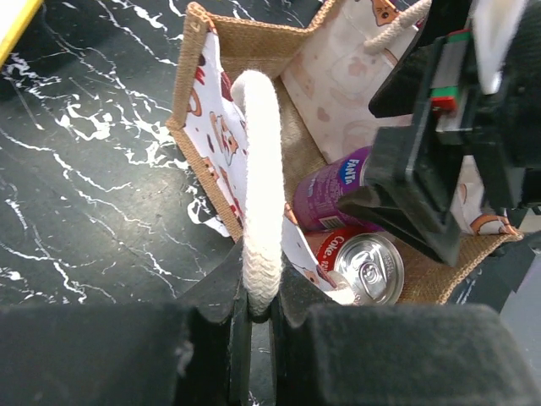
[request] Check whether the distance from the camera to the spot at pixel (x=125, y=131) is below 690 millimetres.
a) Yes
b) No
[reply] a)
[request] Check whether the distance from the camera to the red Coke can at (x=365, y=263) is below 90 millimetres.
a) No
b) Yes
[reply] a)
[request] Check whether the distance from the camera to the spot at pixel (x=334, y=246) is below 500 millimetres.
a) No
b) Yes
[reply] b)
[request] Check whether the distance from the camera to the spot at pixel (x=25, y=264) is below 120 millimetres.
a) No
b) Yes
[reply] a)
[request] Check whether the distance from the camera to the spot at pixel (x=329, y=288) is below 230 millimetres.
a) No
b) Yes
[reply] b)
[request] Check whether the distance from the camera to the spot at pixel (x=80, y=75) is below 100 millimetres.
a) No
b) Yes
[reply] a)
